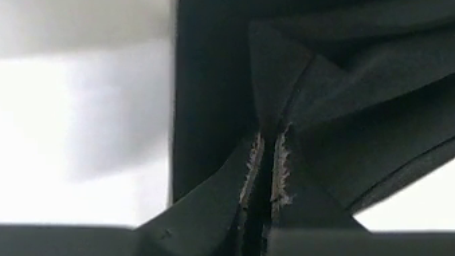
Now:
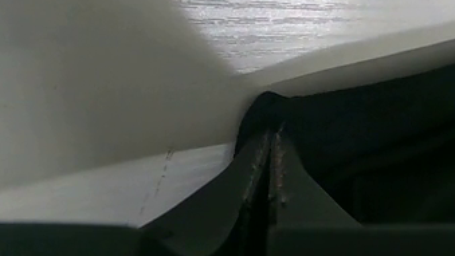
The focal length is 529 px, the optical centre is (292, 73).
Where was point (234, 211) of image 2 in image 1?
on the gripper
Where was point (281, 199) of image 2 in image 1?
on the gripper
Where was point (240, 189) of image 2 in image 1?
on the gripper
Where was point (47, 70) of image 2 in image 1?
out of view
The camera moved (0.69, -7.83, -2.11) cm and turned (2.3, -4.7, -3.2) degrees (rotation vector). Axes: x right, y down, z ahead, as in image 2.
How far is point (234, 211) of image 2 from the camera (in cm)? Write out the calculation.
Same point in image 1: it moves with the camera, so can't triangulate
Depth ~ 8.6 cm
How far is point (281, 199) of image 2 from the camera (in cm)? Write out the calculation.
Same point in image 1: it moves with the camera, so can't triangulate
Depth ~ 9.1 cm
